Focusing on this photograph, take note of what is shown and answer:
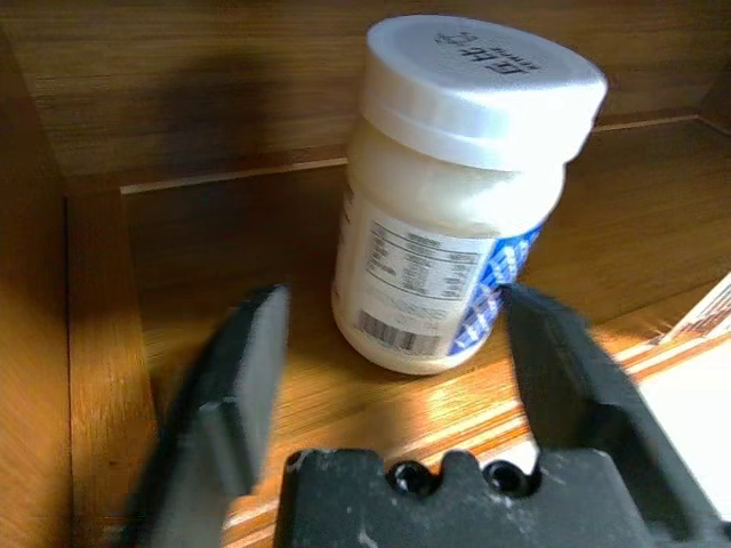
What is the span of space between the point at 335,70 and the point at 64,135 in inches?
4.77

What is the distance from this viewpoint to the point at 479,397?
14.5cm

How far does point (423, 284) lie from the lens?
4.77 inches

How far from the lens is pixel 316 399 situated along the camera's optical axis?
0.140m

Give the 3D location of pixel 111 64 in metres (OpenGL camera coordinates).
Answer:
(-0.100, 0.084, -0.175)

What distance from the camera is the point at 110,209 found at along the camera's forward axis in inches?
7.64

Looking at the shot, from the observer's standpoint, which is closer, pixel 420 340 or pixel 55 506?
pixel 55 506

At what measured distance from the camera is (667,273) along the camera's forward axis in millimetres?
204

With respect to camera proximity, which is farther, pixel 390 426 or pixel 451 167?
pixel 390 426

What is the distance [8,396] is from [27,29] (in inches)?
5.42

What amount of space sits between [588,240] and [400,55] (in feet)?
0.519

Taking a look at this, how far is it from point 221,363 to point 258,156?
0.550 feet

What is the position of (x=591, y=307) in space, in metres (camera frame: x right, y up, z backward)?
(0.092, -0.013, -0.183)

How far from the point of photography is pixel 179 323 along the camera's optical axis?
156 millimetres

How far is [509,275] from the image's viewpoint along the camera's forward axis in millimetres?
126

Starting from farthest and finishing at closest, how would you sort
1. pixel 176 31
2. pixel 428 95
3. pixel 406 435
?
pixel 176 31, pixel 406 435, pixel 428 95

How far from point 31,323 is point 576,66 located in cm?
15.5

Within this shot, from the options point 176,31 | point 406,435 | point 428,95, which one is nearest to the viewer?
point 428,95

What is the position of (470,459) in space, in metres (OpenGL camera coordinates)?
(0.015, -0.026, -0.064)

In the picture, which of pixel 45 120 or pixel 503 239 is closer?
pixel 503 239

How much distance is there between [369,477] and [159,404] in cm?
9.5

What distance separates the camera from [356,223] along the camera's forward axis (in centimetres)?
12.4

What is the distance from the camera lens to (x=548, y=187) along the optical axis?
109 mm
